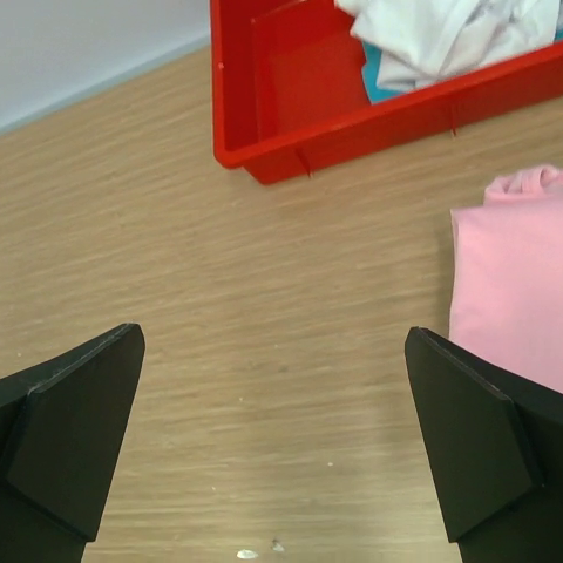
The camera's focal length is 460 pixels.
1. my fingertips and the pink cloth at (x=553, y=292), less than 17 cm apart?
No.
